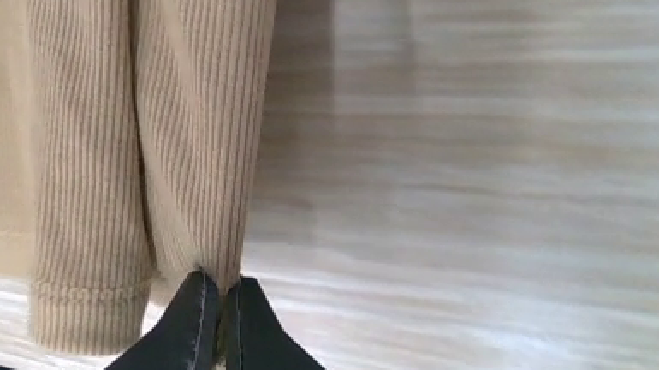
<question>Is more or less of the ribbed hem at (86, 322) found on the photo's right half than on its left half?</question>
<answer>less</answer>
<question>Of the right or left border of the picture, which does the ribbed hem sit away from?</question>
<answer>right</answer>
